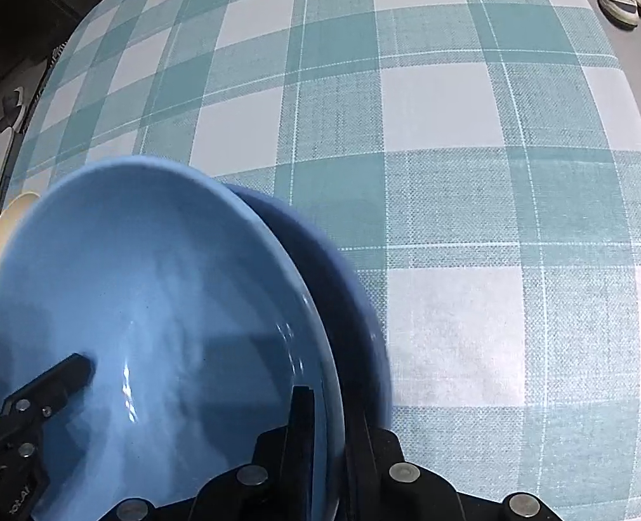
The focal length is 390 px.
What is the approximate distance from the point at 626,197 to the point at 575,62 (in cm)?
11.0

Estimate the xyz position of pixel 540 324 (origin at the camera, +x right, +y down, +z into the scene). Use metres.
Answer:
(0.117, 0.031, 0.182)

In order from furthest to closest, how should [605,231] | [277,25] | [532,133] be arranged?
[277,25]
[532,133]
[605,231]

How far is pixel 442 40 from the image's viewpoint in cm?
24.7

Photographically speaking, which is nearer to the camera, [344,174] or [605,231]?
[605,231]

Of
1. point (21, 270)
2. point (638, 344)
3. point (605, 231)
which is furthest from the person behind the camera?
point (605, 231)

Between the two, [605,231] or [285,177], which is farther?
[285,177]

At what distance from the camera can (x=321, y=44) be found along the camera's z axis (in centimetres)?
28.0

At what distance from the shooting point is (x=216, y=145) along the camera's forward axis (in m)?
0.284

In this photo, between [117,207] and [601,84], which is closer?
[117,207]

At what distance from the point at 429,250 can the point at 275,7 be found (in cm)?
27.8

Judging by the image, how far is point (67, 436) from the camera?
14.4 centimetres

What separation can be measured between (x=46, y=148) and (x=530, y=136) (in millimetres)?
513

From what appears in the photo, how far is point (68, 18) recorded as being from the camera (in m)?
1.313

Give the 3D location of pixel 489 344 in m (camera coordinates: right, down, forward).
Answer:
(0.089, 0.043, 0.189)

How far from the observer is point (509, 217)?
20.2 cm

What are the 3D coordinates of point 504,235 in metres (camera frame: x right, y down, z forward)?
(0.102, -0.016, 0.201)

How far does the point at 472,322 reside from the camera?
0.195 metres

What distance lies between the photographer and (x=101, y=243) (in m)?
0.153

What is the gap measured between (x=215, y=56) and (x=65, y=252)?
25.3 centimetres

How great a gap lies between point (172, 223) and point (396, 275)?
0.122 meters

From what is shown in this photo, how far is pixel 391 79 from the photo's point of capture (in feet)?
0.822

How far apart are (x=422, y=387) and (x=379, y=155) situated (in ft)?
0.464
